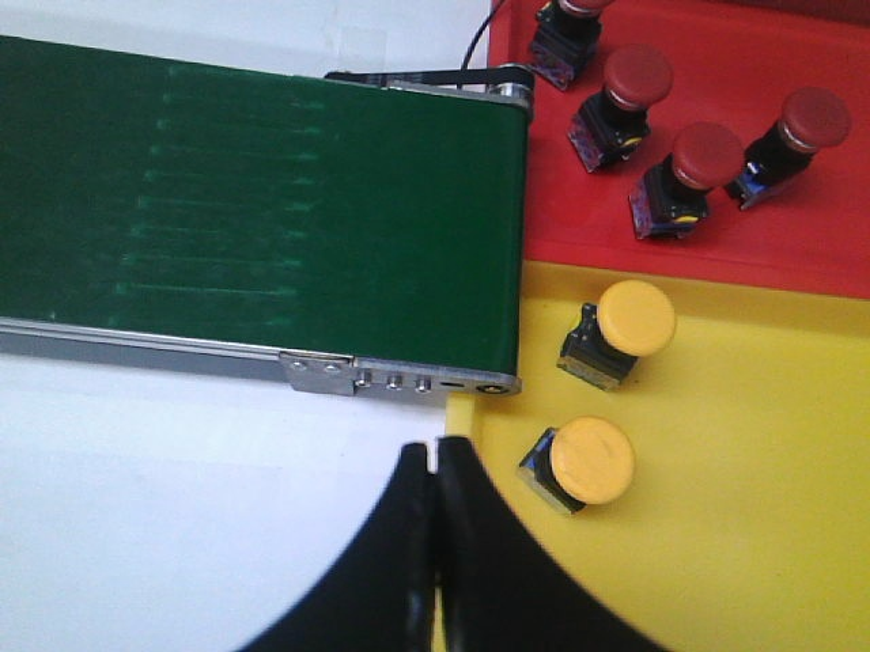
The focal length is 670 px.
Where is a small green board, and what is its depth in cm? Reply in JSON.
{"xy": [224, 211], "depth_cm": 32.4}
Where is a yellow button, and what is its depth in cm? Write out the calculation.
Location: (635, 313)
Opposite edges: (598, 317), (674, 317)
Size in pixels = 674 - 598 = 76 px
Actual size ~ 3.6 cm
Depth = focal length * actual size / size in pixels = 670 * 3.6 / 76 = 31.7 cm
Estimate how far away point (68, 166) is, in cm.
32.3
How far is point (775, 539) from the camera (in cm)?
36.3
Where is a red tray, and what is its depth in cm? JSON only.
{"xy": [738, 57], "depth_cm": 47.5}
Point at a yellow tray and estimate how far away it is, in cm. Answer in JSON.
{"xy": [732, 549], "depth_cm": 36.0}
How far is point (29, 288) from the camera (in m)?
0.30
